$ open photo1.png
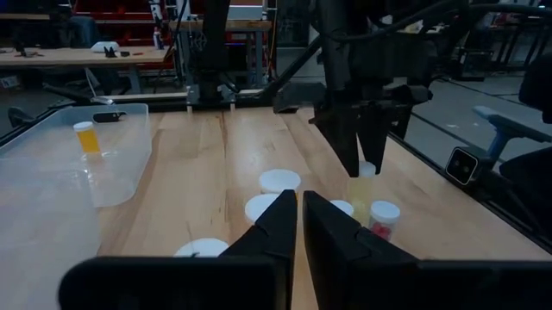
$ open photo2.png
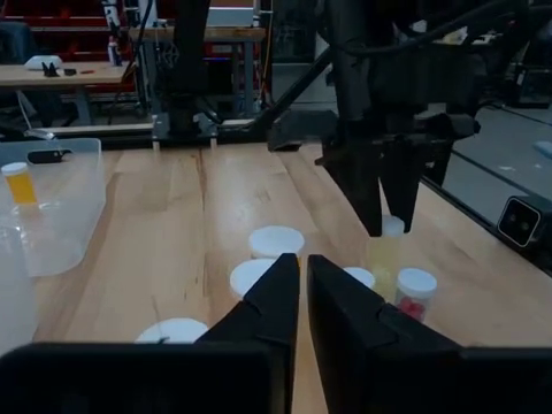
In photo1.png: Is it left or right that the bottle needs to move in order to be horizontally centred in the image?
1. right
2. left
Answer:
2
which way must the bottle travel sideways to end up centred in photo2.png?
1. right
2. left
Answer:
2
